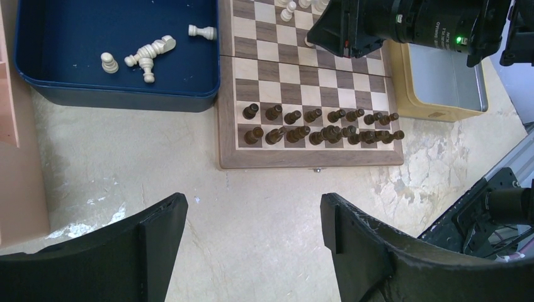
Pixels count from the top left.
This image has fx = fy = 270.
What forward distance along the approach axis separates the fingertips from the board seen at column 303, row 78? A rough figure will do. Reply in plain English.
25 cm more.

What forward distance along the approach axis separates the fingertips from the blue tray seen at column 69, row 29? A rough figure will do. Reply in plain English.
23 cm more.

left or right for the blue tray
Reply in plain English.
Left.

